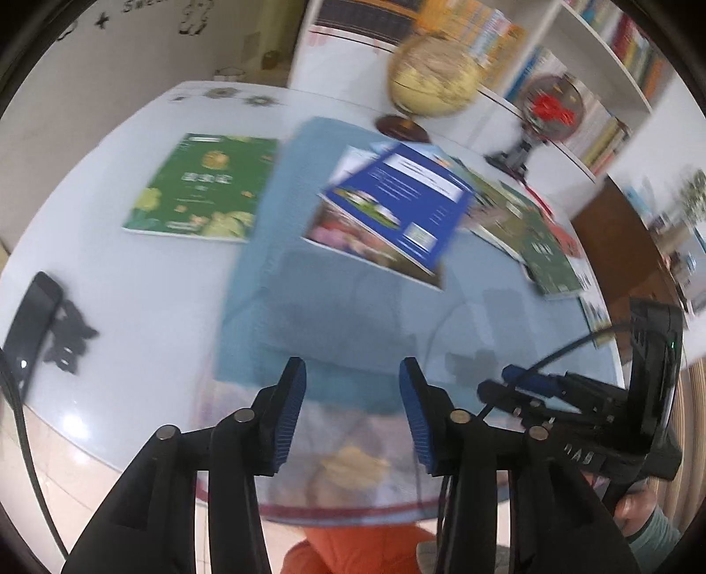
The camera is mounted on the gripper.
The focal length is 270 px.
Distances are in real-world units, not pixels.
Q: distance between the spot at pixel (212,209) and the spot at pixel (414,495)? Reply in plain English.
The segment joining the spot at pixel (212,209) and the spot at pixel (414,495) has a length of 36.0 centimetres.
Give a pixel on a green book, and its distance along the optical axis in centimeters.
(201,190), 28.5 centimetres
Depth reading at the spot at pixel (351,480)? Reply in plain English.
The estimated depth of the spot at pixel (351,480) from the camera is 18.1 centimetres.
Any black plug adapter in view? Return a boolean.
False
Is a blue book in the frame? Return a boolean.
True
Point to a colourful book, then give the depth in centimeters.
(353,239), 29.9 centimetres
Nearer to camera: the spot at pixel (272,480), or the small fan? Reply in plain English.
Comparing the spot at pixel (272,480) with the small fan, the nearer to the camera is the spot at pixel (272,480).
